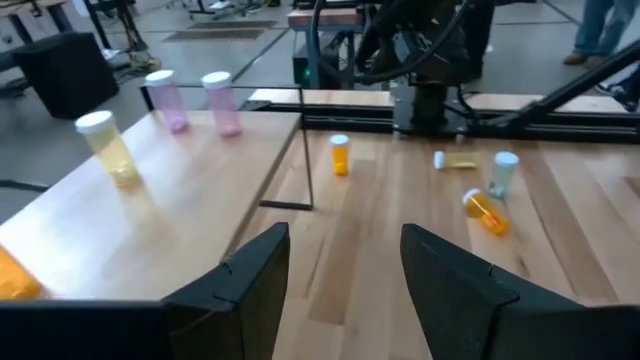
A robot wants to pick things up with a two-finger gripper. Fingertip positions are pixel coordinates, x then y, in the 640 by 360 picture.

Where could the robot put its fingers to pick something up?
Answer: [[474, 218], [498, 207]]

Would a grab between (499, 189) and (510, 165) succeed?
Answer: Yes

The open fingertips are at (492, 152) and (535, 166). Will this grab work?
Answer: No

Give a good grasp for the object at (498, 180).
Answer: [[481, 171], [520, 181]]

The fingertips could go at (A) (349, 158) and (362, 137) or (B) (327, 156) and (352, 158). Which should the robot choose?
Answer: B

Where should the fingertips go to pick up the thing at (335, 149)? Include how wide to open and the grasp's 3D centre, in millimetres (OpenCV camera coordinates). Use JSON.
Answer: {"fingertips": [[318, 158], [360, 154]], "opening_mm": 65, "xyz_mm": [27, -40, 499]}

